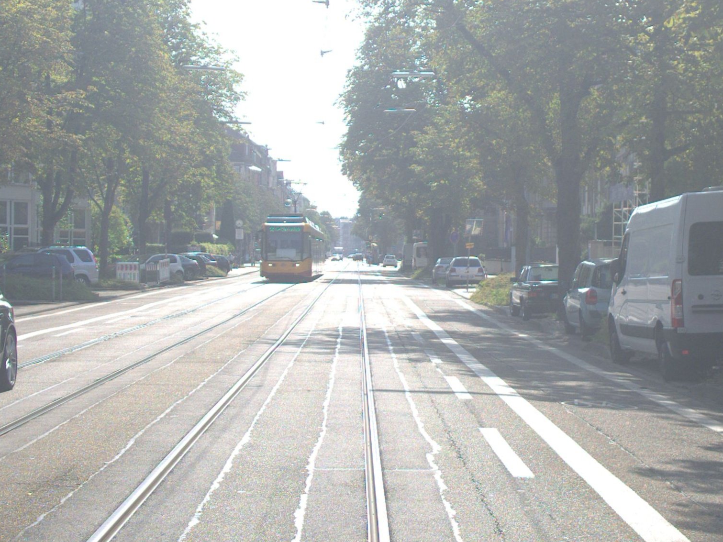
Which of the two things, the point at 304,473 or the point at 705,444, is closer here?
the point at 304,473

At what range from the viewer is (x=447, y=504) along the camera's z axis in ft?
32.6

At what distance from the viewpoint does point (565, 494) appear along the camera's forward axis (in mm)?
10308

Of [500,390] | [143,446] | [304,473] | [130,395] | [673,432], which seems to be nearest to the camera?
[304,473]

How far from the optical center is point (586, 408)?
1646cm

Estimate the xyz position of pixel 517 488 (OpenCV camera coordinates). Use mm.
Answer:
(1003, 1393, 10544)

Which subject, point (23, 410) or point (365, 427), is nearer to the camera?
point (365, 427)

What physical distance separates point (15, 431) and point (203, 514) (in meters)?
4.96

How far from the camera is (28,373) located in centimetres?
1816

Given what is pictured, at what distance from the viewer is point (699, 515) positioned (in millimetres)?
9692

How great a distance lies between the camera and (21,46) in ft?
152

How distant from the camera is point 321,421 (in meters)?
14.6

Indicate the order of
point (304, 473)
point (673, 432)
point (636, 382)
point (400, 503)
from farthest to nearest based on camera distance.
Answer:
point (636, 382), point (673, 432), point (304, 473), point (400, 503)

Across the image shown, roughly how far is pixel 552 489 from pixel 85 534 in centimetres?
329

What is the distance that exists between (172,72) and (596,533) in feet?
176

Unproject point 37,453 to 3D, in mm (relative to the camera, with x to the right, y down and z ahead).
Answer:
(-2392, 1340, 12110)

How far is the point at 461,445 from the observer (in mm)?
12904

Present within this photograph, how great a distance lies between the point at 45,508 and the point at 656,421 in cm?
769

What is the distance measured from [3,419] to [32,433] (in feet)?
4.62

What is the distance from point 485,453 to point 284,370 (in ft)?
28.3

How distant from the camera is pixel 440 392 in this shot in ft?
58.9

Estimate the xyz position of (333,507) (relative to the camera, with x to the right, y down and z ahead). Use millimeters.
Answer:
(-164, 1388, 9673)

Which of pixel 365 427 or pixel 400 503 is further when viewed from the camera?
pixel 365 427
